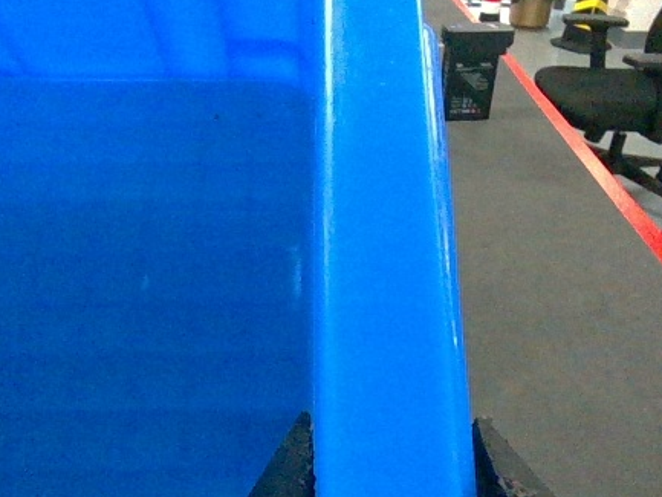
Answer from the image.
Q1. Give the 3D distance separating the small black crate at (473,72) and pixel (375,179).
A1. about 943 mm

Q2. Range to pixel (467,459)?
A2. about 73 mm

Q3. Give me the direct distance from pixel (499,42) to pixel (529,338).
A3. about 543 mm

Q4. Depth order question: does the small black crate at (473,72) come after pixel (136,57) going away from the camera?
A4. yes

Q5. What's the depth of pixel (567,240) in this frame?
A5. about 719 mm

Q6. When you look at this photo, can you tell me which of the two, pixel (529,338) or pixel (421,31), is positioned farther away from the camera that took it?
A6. pixel (529,338)

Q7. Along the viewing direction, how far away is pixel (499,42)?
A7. about 937 mm

